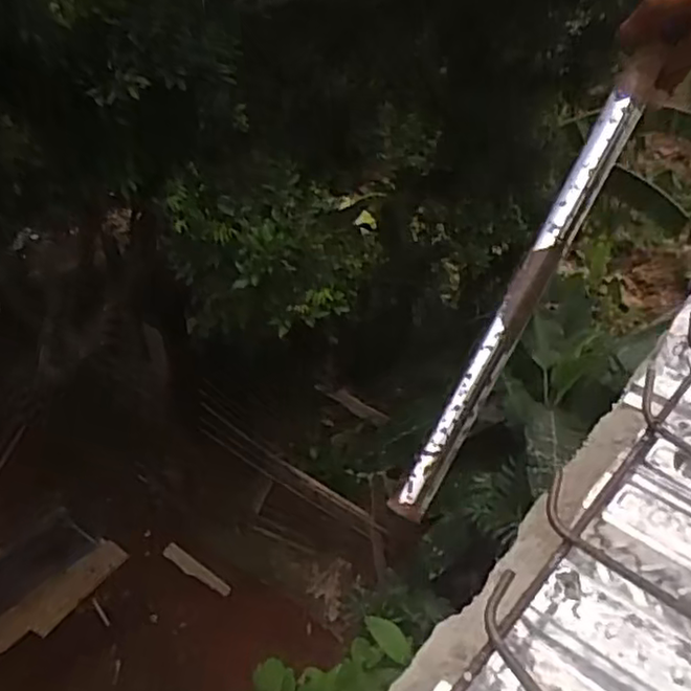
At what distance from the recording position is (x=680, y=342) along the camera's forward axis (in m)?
0.840

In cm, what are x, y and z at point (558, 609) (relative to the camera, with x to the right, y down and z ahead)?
(18.1, 22.4, 59.4)

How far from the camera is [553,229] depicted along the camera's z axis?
19.23 inches

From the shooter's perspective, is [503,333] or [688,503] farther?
[688,503]

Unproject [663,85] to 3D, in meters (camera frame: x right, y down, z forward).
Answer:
(0.234, -0.192, 0.516)

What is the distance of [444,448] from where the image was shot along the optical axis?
18.84 inches

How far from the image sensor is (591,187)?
492mm

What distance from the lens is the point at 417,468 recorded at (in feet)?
1.573

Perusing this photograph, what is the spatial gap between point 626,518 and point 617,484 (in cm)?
3.4

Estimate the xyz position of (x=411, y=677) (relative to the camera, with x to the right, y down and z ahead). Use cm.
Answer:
(5.1, 25.5, 53.8)

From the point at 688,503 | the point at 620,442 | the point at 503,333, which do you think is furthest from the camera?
the point at 620,442

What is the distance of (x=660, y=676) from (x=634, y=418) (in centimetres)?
30.1

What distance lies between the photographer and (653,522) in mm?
605

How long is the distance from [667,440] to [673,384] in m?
0.216

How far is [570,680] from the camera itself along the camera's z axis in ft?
1.773

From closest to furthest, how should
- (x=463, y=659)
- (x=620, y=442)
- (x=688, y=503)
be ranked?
(x=463, y=659) → (x=688, y=503) → (x=620, y=442)

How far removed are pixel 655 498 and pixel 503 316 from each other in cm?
26.8

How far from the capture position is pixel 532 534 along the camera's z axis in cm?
65.2

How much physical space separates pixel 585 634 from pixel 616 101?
41.4 cm

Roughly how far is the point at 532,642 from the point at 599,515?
122mm

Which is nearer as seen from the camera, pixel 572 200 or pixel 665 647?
pixel 572 200

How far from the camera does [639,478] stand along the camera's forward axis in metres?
0.651

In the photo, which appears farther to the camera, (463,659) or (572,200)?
(463,659)
